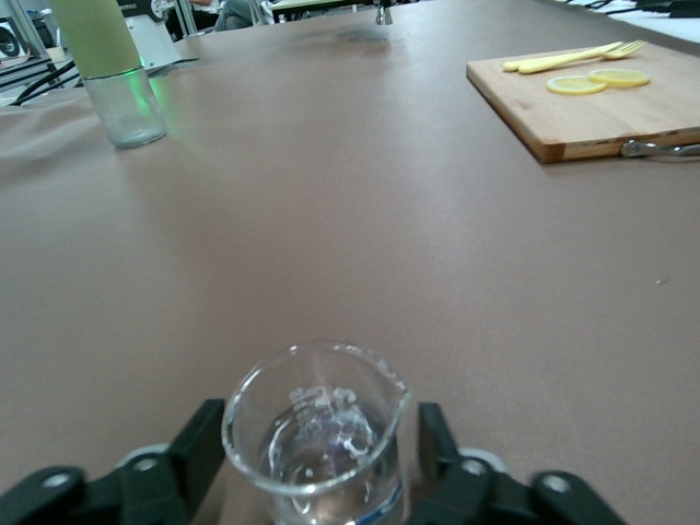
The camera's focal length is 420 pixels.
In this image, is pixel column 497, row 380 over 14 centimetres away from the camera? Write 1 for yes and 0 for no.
1

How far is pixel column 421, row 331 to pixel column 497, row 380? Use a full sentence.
From pixel column 421, row 331 to pixel column 497, row 380 it is 4.4 centimetres.

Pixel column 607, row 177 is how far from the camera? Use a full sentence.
Pixel column 607, row 177 has a depth from the camera of 31.5 centimetres.

